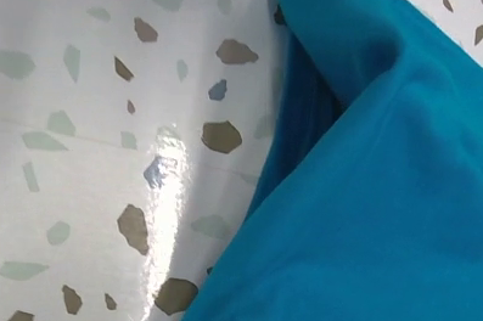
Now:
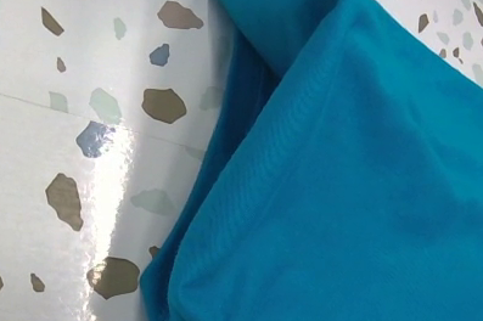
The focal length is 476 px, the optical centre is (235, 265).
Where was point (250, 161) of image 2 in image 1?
[298, 197]
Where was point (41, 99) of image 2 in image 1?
[114, 139]
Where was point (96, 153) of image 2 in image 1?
[160, 185]
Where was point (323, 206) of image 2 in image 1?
[368, 230]
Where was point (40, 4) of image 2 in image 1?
[114, 54]
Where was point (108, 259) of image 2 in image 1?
[170, 280]
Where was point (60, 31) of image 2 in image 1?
[130, 76]
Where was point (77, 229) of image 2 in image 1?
[144, 253]
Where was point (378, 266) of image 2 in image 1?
[423, 286]
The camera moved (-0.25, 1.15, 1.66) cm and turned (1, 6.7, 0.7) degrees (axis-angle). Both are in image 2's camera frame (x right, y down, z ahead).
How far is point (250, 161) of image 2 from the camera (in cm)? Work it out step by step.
Same point in image 1: (298, 197)
Lens distortion: small
Corrected for the turn = (298, 197) rotated by (-1, -6.7, -0.7) degrees = (241, 206)
Parallax in y = 206 - 161 = 45 px
Pixels from centre = 206 - 265 = -59 px
Depth = (focal length * move down - pixels from centre * move ahead) / parallax = (476 * 1.15 - (-59) * 1.66) / 45 = (547.4 - (-97.94)) / 45 = 645.34 / 45 = 14.3 cm
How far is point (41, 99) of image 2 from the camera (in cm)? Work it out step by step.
Same point in image 1: (114, 139)
Lens distortion: small
Corrected for the turn = (114, 139) rotated by (-1, -6.7, -0.7) degrees = (52, 145)
Parallax in y = 145 - 99 = 46 px
Pixels from centre = 145 - 265 = -120 px
Depth = (focal length * move down - pixels from centre * move ahead) / parallax = (476 * 1.15 - (-120) * 1.66) / 46 = (547.4 - (-199.2)) / 46 = 746.6 / 46 = 16.2 cm
